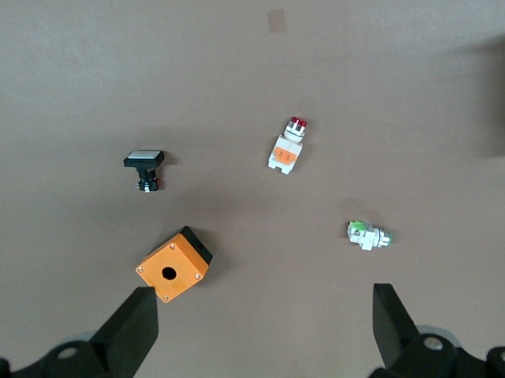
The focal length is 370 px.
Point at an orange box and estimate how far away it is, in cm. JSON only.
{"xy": [177, 265], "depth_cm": 52.5}
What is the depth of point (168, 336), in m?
0.640
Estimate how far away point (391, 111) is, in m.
0.543
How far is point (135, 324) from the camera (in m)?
0.130
